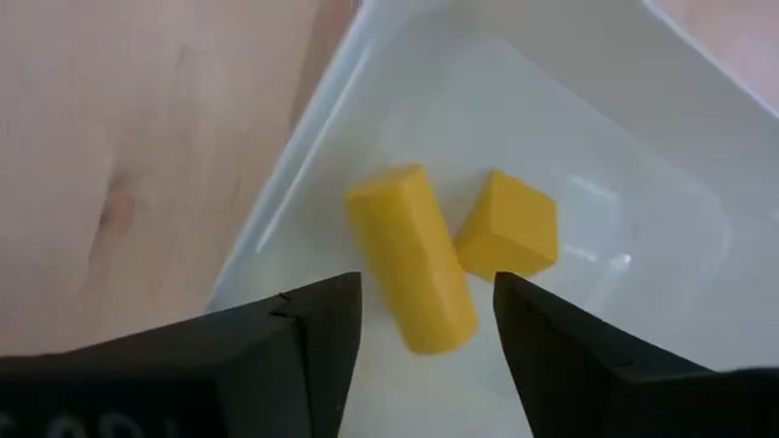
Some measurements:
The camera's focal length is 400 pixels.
[request] Someone wants to drag the cube located at (509, 225) to the white tray located at (303, 145). Do they drag it right or left in the picture?
(A) right
(B) left
[reply] (B)
[request] if the fingers only open to 7 cm, is the cube located at (509, 225) too wide for them?
(A) Yes
(B) No
[reply] (B)
[request] To bring the bar over to the white tray located at (303, 145), does the robot need to move it down or up in the image?
(A) up
(B) down
[reply] (A)
